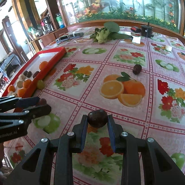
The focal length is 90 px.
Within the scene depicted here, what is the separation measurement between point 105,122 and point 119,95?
2.55 inches

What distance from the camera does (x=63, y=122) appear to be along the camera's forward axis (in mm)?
143

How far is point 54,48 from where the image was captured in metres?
0.301

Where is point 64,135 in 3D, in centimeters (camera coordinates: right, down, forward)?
(-2.7, 4.1, 7.4)

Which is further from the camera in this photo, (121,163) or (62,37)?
(62,37)

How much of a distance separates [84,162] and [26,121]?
0.099 meters

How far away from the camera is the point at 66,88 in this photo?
0.190m

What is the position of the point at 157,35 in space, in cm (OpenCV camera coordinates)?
(37.4, -34.6, 32.3)

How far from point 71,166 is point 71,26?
1592mm

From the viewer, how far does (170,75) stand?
15.3cm

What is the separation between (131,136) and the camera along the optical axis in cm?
6.8

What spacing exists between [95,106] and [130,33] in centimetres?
44.8

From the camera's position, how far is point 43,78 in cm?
23.8

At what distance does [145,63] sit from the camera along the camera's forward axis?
192mm

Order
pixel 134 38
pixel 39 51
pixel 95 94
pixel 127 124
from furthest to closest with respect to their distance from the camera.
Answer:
pixel 39 51 → pixel 134 38 → pixel 95 94 → pixel 127 124

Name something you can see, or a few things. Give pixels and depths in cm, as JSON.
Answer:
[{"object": "dark round fruit", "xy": [97, 118], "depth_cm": 11.0}]

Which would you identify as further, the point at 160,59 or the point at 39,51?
the point at 39,51

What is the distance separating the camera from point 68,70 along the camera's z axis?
23.1 cm
